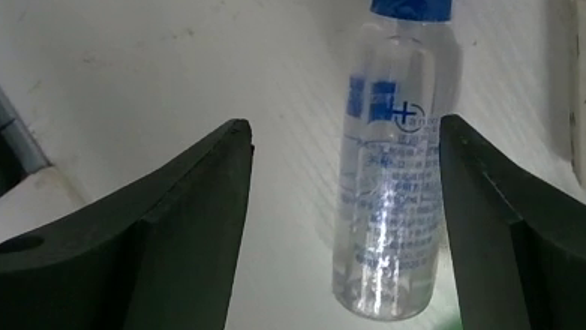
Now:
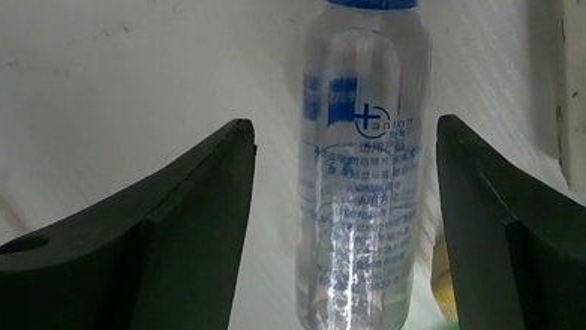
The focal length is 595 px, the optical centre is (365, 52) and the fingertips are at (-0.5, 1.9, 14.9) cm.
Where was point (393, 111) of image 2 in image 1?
[427, 110]
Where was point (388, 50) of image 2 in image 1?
[425, 57]
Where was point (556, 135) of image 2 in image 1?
[569, 138]
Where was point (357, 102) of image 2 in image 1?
[396, 101]
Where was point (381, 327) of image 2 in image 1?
[407, 306]
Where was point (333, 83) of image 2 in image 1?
[375, 85]
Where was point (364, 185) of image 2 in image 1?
[400, 173]
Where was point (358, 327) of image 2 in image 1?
[387, 303]
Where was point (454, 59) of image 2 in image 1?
[481, 67]
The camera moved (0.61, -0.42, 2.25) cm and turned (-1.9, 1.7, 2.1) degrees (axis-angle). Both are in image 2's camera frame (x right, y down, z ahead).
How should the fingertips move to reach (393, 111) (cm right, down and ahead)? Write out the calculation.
Same point in image 1: (427, 110)
Lens distortion: small
With the camera's turn undone = (427, 110) rotated by (1.9, -1.7, -2.1) degrees = (411, 88)
Shift in y = 88 − 111 = -23 px
Pixels from centre = 88 − 52 = 36 px
Depth = (focal length × move down − pixels from centre × move ahead) / shift = (595 × (-0.42) − 36 × 2.25) / (-23) = (-249.9 − 81) / (-23) = -330.9 / (-23) = 14.4 cm
Right of the camera = (x − centre x) × depth / focal length = (393 − 365) × 14.4 / 595 = 0.7 cm
Down from the camera = (y − centre y) × depth / focal length = (111 − 52) × 14.4 / 595 = 1.4 cm
From the fingertips = (right, down, depth) − fingertips = (0.7, 1.4, 14.4) − (-0.5, 1.9, 14.9) = (1.2, -0.5, -0.5) cm
Is that point where the fingertips would close? yes
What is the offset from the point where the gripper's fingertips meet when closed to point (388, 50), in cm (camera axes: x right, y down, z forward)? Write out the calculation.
Same point in image 1: (425, 57)
Lens distortion: small
With the camera's turn undone = (425, 57) rotated by (1.9, -1.7, -2.1) degrees = (407, 35)
Shift in x = 407 − 388 = 19 px
Pixels from centre = 407 − 365 = 42 px
Depth = (focal length × move right − pixels from centre × move ahead) / shift = (595 × 0.61 − 42 × 2.25) / 19 = (362.95 − 94.5) / 19 = 268.45 / 19 = 14.1 cm
Right of the camera = (x − centre x) × depth / focal length = (388 − 365) × 14.1 / 595 = 0.5 cm
Down from the camera = (y − centre y) × depth / focal length = (50 − 52) × 14.1 / 595 = 0.0 cm
From the fingertips = (right, down, depth) − fingertips = (0.5, 0.0, 14.1) − (-0.5, 1.9, 14.9) = (1.0, -1.9, -0.8) cm
Is that point where the fingertips would close? no
